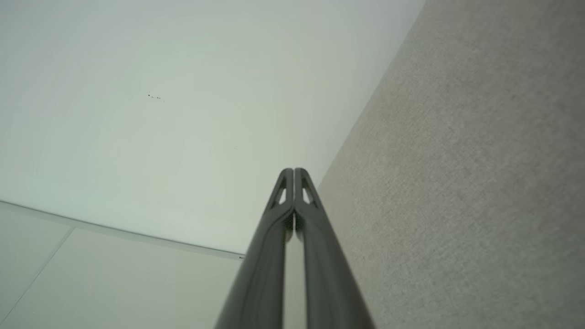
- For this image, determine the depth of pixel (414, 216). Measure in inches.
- Somewhere near 8.2in.
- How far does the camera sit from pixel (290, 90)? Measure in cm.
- The camera is 60.8cm from pixel (290, 90).
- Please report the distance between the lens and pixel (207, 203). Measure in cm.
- That's 82.9cm.
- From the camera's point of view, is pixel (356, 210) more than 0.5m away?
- No.
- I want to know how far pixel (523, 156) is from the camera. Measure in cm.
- About 13.8cm from the camera.
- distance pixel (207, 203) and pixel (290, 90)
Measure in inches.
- About 20.3in.
